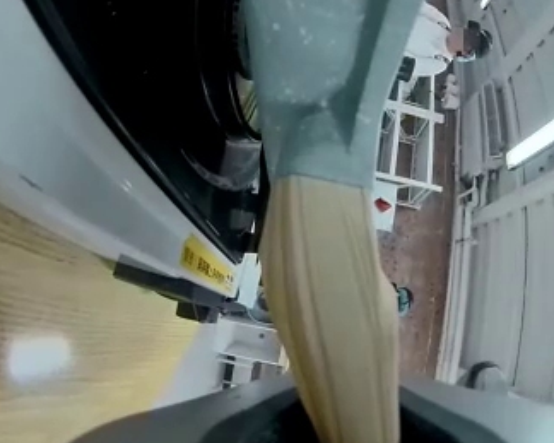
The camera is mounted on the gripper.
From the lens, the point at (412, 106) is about 9 ft away.
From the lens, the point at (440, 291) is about 9 ft away.
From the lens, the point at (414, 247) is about 9 ft away.
